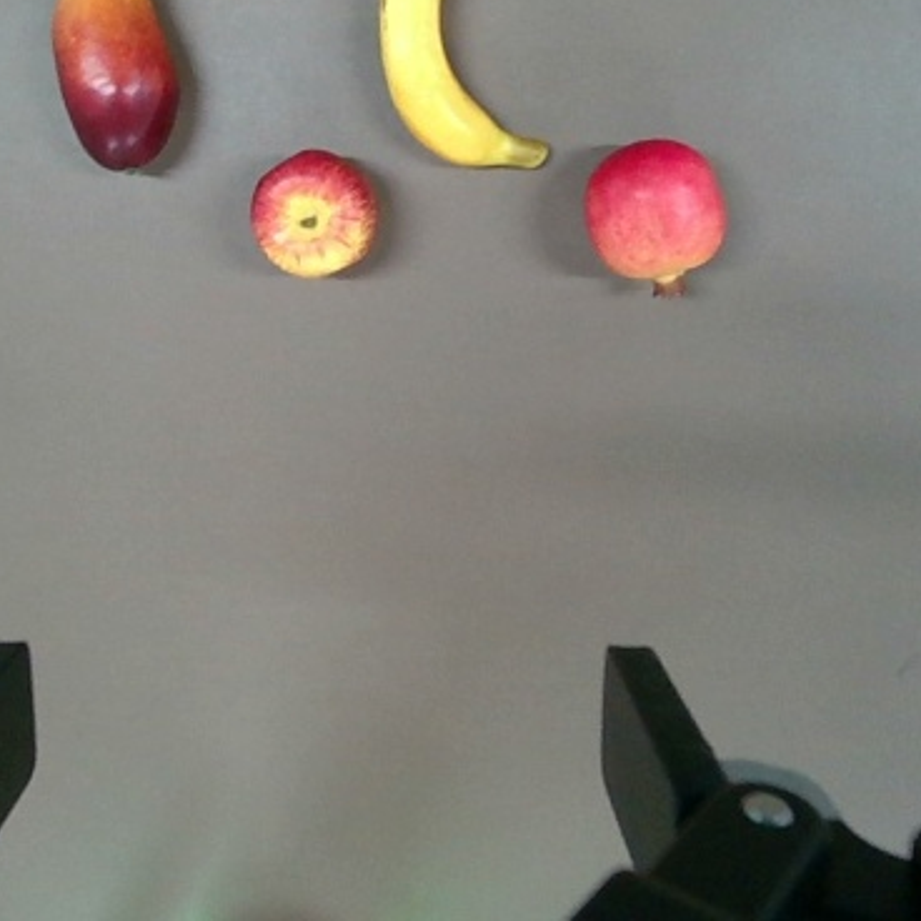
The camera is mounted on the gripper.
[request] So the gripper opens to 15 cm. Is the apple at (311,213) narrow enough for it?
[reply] yes
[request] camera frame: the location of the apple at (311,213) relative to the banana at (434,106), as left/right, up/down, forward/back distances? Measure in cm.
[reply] 6.8 left; 6.1 down; 0.6 back
